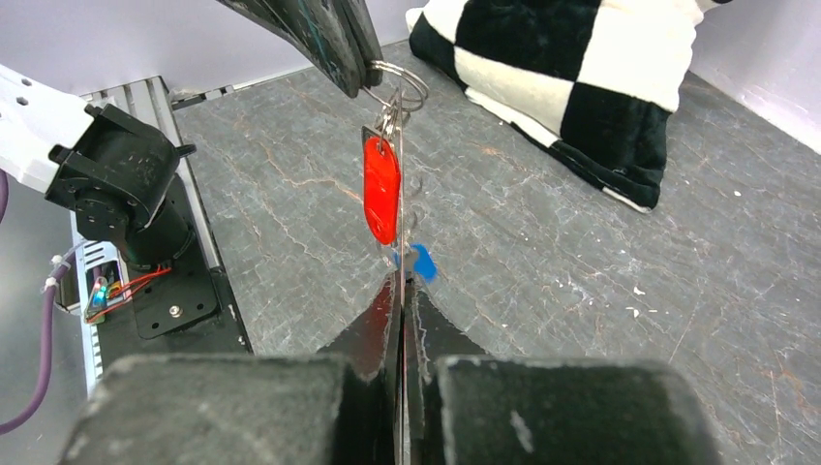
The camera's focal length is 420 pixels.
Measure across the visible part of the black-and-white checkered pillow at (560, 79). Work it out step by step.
Physical size ≈ 36.2 cm
Opposite edges: (409, 42), (677, 108)
Apparent size = √((677 - 409)² + (108 - 42)²) = 276 px
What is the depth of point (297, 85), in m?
0.592
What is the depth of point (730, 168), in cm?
50.6
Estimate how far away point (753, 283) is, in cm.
41.5
